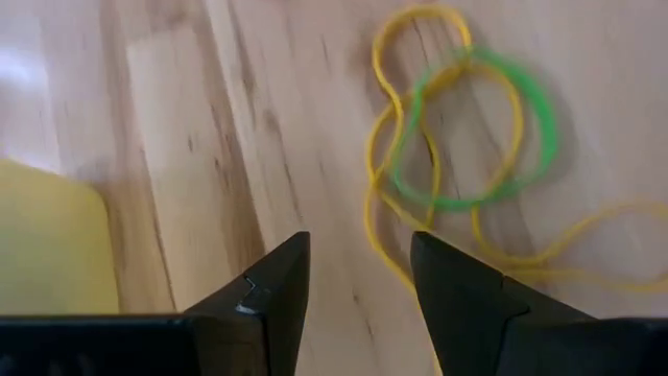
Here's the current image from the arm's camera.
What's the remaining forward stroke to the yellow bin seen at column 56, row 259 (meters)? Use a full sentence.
To be level with the yellow bin, the gripper must still advance 0.005 m.

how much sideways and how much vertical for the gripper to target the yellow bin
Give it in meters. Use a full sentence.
Before approaching the yellow bin, the arm must first move 0.108 m to the left and 0.007 m down.

